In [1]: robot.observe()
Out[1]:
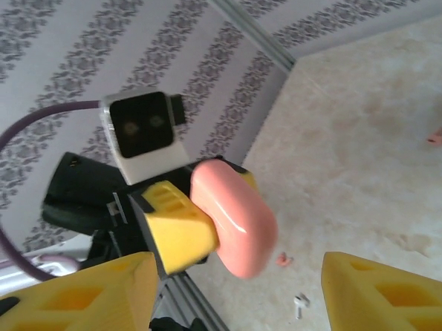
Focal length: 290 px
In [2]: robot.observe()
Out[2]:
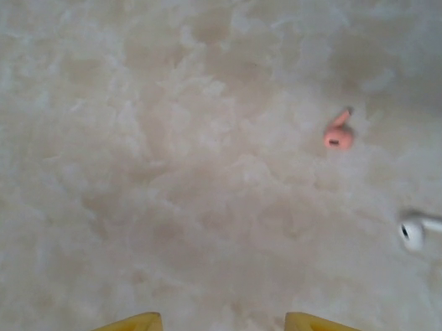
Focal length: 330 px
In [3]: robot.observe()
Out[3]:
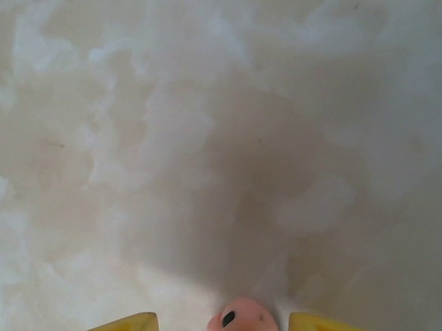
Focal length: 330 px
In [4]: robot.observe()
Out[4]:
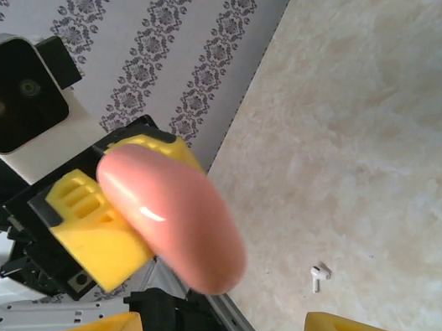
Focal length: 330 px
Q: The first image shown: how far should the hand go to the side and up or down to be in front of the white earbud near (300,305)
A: Right 10.0 centimetres, down 34.2 centimetres.
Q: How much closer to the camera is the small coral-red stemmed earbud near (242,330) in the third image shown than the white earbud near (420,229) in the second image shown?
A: 12.3 centimetres.
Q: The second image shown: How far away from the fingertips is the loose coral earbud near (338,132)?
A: 19.7 centimetres.
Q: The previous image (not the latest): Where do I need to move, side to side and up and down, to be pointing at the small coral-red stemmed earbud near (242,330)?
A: Right 0.6 centimetres, down 0.8 centimetres.
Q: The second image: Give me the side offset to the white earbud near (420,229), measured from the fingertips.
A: Right 13.7 centimetres.
